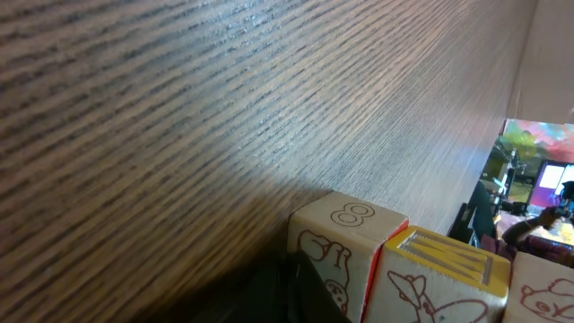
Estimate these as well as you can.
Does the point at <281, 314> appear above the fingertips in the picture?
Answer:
no
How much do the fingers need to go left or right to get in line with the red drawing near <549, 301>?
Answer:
right: 6.9 cm
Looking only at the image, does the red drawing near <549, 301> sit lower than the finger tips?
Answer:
yes
